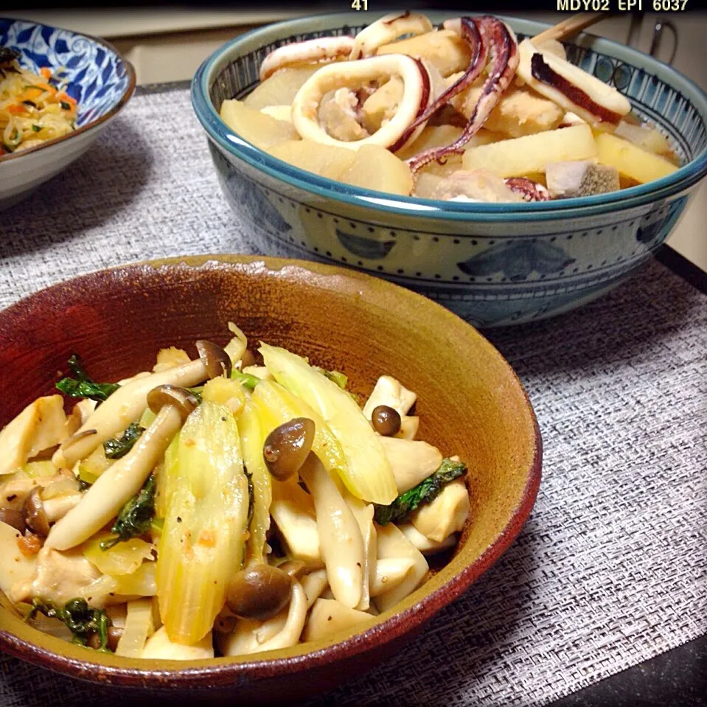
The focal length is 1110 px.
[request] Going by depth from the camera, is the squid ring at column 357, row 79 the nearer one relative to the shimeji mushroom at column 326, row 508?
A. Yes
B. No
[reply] B.
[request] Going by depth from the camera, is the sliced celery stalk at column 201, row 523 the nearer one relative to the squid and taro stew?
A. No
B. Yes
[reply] B.
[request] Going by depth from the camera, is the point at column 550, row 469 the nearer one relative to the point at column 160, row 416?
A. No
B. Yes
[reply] A.
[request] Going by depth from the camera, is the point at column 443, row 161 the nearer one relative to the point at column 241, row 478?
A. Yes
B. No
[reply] B.
